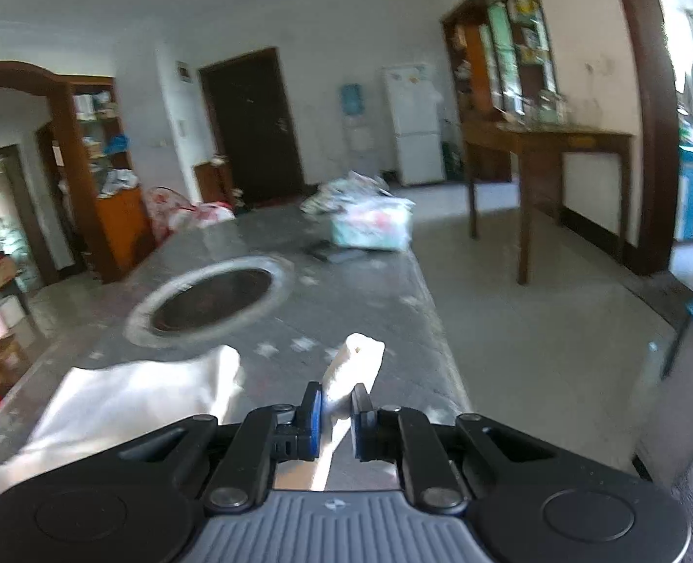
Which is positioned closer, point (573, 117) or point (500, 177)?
point (573, 117)

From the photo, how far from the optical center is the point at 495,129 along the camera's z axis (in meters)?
1.622

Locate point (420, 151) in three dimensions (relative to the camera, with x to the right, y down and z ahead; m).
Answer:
(0.843, -1.478, 3.887)

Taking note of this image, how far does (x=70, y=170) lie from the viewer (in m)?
2.610

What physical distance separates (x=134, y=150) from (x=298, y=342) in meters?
4.015

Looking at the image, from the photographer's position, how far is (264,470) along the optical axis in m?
0.063

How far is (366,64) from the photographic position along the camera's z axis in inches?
150.99

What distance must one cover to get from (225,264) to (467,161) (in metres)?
1.969

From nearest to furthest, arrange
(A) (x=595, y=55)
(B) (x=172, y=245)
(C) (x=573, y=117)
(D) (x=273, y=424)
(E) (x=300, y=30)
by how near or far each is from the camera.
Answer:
(D) (x=273, y=424)
(B) (x=172, y=245)
(A) (x=595, y=55)
(C) (x=573, y=117)
(E) (x=300, y=30)

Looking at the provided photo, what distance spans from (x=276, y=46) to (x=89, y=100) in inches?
90.22

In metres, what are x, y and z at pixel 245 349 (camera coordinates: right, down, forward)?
(-0.125, 0.083, 0.429)

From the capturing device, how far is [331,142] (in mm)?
4259

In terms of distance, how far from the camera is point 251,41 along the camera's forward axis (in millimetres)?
3685

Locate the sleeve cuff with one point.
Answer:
(357, 363)

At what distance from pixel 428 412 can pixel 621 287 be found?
1.876m

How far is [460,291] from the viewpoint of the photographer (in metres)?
1.812

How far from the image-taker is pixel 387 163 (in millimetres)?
4309

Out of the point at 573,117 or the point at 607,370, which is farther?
the point at 573,117
